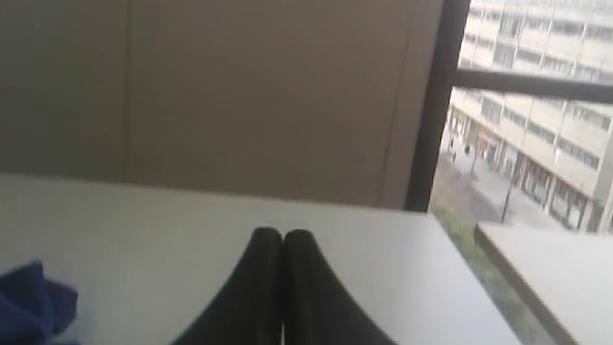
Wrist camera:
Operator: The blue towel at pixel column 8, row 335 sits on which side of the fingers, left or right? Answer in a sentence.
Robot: Pretty sure it's left.
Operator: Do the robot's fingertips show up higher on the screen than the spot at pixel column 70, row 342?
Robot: Yes.
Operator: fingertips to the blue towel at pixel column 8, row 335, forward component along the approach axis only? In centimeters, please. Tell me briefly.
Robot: 19cm forward.
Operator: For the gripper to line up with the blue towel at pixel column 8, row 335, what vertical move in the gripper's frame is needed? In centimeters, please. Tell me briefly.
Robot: Estimate: 19cm down.
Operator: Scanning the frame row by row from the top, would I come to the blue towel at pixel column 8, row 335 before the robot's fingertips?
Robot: No.
